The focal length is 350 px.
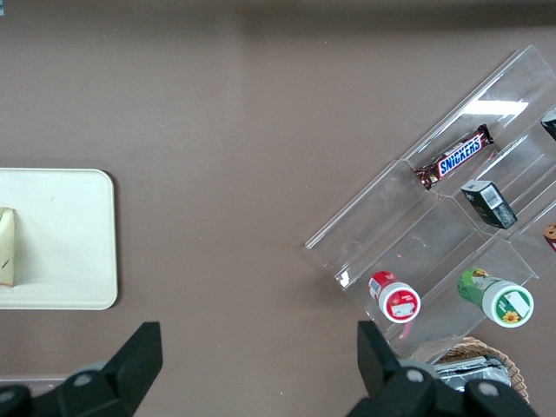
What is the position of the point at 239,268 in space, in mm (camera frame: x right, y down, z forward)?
(-80, 112, 623)

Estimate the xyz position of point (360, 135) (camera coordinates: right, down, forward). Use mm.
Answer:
(136, -124, 603)

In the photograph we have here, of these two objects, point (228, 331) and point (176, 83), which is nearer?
point (176, 83)

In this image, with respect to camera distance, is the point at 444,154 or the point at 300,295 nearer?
the point at 444,154

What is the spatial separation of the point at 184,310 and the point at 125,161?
11.33 inches

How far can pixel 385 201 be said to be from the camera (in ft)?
1.999

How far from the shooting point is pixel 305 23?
584 mm

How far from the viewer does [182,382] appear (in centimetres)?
64.7

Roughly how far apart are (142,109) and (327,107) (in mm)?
320

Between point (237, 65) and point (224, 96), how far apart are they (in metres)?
0.057

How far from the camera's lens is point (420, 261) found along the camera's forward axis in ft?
2.017

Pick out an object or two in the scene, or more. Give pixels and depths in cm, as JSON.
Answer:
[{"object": "cream rectangular plastic tray", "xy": [69, 227], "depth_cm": 61.6}]

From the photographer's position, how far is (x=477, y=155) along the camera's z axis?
0.583m

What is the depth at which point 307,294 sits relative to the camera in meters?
0.625

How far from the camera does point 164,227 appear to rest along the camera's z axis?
0.617 metres

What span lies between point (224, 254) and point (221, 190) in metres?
0.115

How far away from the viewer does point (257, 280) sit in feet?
2.050
